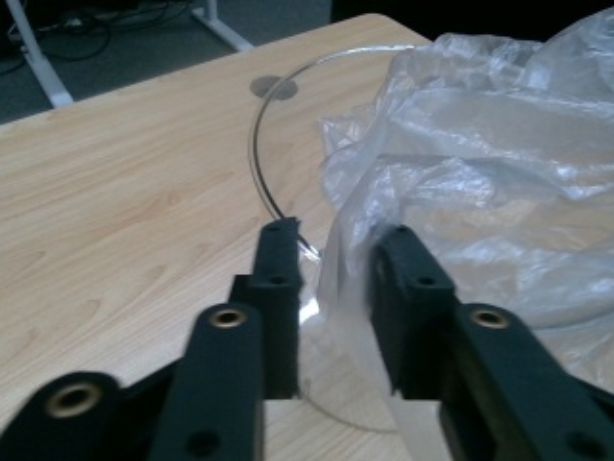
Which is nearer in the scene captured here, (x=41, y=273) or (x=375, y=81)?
(x=41, y=273)

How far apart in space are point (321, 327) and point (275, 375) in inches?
8.21

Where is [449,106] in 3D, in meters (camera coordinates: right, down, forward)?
(0.056, -0.049, 0.167)

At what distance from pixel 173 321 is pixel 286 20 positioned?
2.020 m

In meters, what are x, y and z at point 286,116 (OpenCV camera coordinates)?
(-0.022, -0.119, 0.436)

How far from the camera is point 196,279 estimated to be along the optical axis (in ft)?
0.988

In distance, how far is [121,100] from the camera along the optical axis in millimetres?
429

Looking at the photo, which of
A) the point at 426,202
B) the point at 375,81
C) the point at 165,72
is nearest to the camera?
the point at 426,202

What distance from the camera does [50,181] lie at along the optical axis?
1.144 ft

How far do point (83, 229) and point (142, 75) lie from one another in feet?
4.854

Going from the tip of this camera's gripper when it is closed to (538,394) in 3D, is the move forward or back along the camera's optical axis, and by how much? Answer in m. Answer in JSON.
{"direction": "back", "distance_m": 0.059}

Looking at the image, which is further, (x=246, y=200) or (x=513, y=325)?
(x=246, y=200)

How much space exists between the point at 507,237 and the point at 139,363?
22.6 centimetres

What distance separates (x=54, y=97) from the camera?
4.608 ft

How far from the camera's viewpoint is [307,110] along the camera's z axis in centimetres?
44.5

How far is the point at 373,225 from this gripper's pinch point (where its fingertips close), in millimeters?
18

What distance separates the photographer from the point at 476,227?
13.4cm

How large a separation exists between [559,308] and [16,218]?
1.197ft

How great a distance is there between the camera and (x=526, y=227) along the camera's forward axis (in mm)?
138

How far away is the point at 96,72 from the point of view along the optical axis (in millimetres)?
1582

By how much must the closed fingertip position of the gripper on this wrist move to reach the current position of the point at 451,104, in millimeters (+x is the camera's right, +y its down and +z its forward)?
(52, -58, 54)

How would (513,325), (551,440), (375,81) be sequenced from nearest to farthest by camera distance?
(551,440) < (513,325) < (375,81)

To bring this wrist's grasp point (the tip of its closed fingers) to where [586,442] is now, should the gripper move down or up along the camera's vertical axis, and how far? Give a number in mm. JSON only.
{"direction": "down", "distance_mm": 17}

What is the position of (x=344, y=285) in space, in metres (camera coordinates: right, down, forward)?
(0.009, 0.014, 0.105)

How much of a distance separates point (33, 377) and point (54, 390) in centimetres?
24.2

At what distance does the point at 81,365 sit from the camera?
0.834 ft

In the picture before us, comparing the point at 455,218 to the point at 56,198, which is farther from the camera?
the point at 56,198
